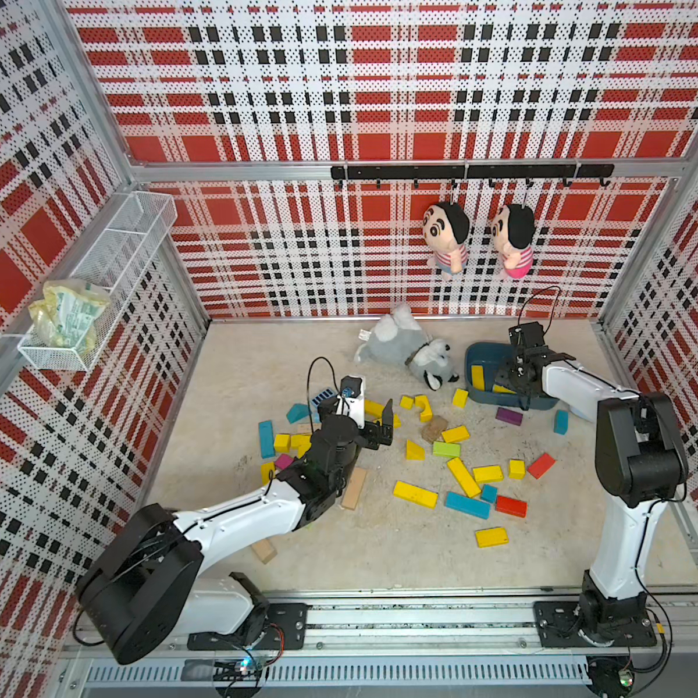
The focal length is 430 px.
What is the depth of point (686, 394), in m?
0.959
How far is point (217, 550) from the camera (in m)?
0.478
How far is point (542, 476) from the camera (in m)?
0.933
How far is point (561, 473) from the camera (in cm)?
94.0
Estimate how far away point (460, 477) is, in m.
0.921
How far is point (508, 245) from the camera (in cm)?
95.3
